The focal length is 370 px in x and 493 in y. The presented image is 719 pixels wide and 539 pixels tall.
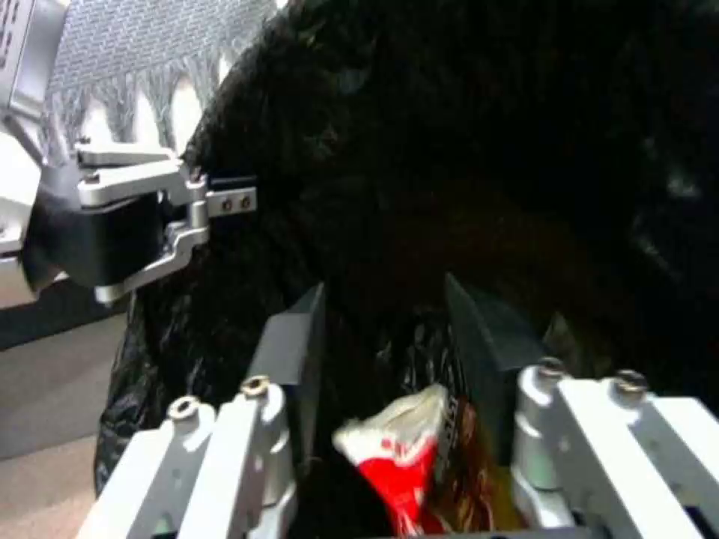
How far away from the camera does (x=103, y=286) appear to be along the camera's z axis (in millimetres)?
162

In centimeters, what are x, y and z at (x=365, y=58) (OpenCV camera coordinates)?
(0.4, -8.5, 20.2)

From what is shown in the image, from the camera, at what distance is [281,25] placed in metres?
0.192

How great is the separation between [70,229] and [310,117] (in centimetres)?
12.7

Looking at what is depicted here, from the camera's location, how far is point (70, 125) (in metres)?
0.408

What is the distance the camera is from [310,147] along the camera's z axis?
0.233m

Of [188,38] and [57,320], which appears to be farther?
[57,320]

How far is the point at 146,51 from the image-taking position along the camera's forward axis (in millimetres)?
416

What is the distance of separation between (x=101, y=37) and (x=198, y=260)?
1.009ft

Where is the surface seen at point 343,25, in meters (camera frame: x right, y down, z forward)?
(-0.008, -0.095, 0.195)

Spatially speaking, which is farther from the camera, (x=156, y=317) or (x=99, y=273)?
(x=156, y=317)

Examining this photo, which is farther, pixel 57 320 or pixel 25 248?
pixel 57 320

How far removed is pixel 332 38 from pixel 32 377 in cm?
63.2

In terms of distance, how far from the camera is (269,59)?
0.201 meters

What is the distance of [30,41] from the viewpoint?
0.491 ft

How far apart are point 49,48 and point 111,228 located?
0.199ft

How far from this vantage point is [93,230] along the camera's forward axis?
6.09 inches

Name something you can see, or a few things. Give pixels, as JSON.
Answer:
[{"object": "bin", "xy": [419, 150]}]
